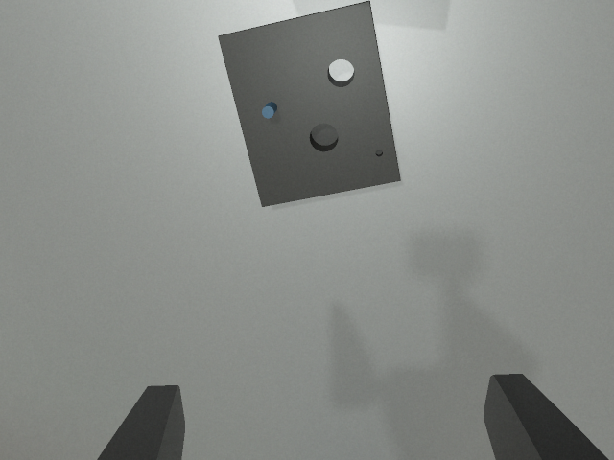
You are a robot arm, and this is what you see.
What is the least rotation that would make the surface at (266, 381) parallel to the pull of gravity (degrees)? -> 90
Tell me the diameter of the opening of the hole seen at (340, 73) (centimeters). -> 1.5
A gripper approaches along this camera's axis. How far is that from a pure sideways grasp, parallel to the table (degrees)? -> 69
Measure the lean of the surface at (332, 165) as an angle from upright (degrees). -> 90
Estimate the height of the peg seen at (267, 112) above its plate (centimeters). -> 1.7
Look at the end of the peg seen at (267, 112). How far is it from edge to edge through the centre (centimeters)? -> 0.7
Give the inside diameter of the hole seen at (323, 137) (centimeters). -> 1.7
